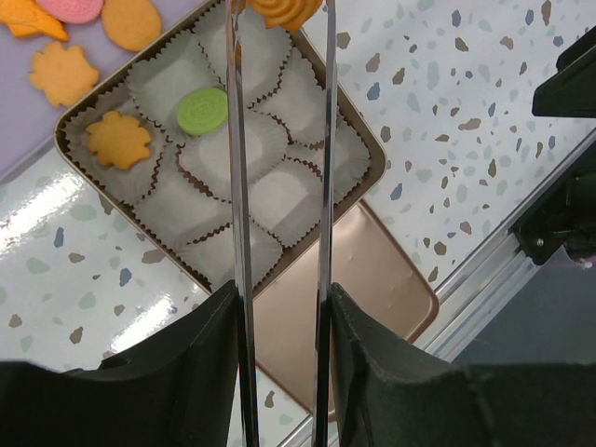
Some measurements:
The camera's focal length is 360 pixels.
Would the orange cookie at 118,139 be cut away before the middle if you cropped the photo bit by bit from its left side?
yes

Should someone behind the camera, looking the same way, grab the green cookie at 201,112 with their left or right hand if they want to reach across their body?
right

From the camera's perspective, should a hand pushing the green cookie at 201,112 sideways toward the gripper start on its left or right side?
left

